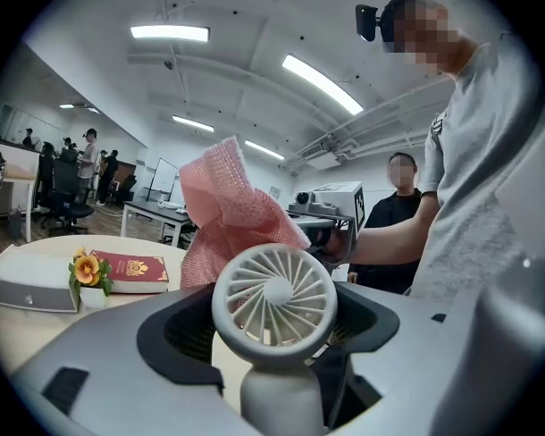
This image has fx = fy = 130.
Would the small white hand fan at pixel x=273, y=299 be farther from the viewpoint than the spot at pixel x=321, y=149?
nope
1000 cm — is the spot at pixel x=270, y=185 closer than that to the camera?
yep
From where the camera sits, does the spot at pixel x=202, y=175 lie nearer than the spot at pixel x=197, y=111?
yep
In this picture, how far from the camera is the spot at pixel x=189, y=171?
About 8 cm from the camera.
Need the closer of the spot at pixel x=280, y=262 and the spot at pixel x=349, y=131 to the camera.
The spot at pixel x=280, y=262 is the nearer one.
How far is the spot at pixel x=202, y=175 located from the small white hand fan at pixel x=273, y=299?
The distance is about 9 cm.
